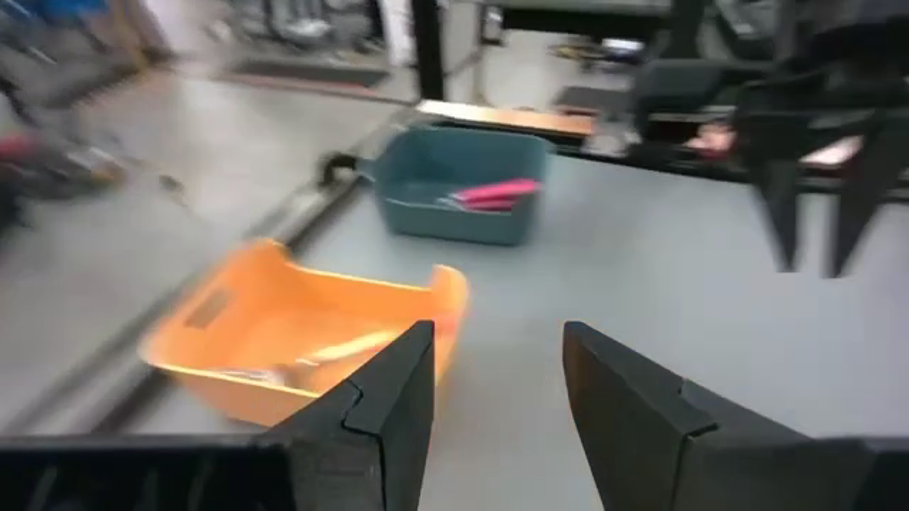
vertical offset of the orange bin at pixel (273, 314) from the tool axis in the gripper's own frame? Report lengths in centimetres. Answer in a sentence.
Shift 13.8 cm down.
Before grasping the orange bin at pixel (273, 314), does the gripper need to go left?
yes
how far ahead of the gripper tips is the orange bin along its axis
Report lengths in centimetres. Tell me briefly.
Around 28.6 cm to go.
